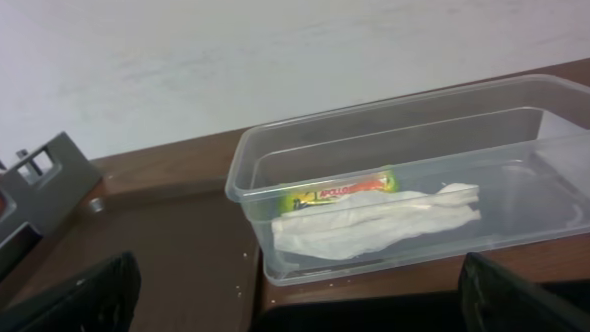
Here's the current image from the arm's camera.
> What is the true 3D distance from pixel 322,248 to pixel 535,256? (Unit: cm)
17.5 centimetres
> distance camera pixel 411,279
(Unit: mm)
272 millimetres
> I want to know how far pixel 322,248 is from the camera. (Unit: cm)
28.8 centimetres
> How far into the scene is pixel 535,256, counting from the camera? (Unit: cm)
26.5 centimetres
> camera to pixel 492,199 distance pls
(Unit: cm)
26.7 centimetres
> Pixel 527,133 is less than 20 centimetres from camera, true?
No
